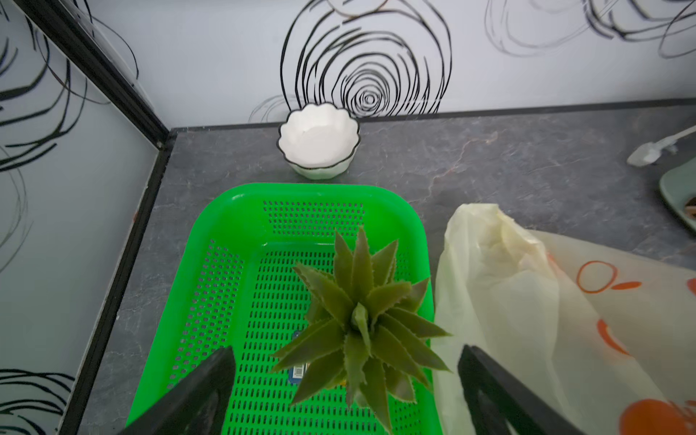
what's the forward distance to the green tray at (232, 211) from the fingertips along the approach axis 21.2cm.
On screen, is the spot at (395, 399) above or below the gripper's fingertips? Below.
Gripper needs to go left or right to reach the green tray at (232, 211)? Left!
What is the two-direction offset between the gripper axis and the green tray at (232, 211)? Left by 14.0cm, then down by 3.9cm.
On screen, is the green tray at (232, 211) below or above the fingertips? Above.
